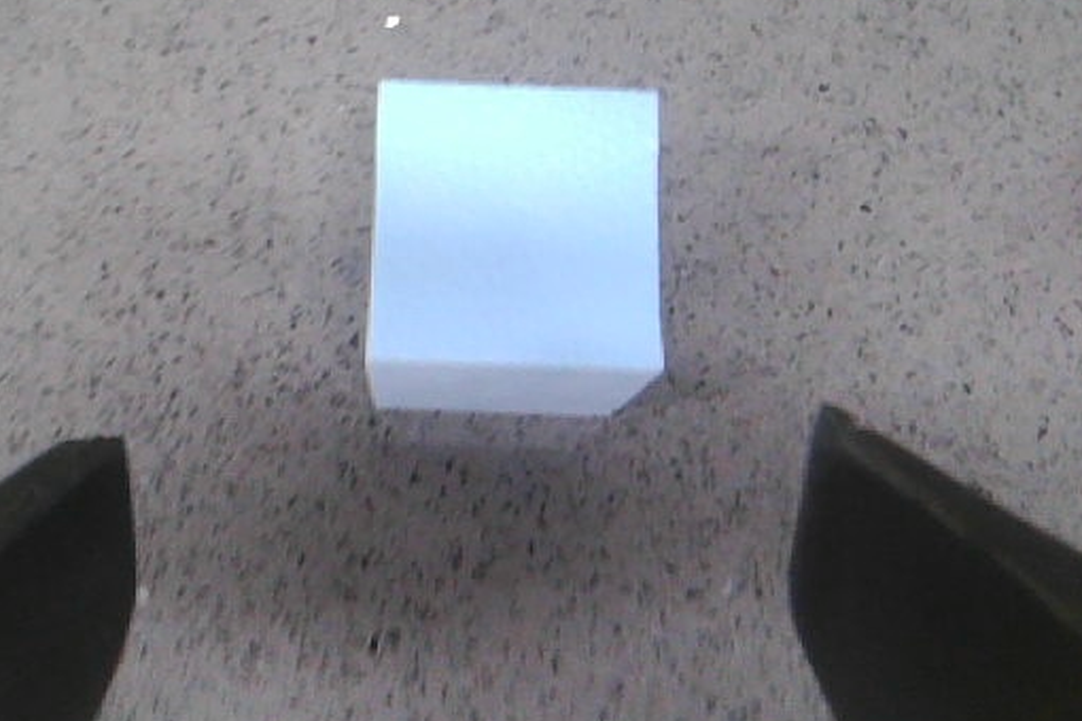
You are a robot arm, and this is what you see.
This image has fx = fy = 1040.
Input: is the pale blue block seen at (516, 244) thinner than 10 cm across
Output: Yes.
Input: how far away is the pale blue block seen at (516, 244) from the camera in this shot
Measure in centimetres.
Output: About 21.1 cm.
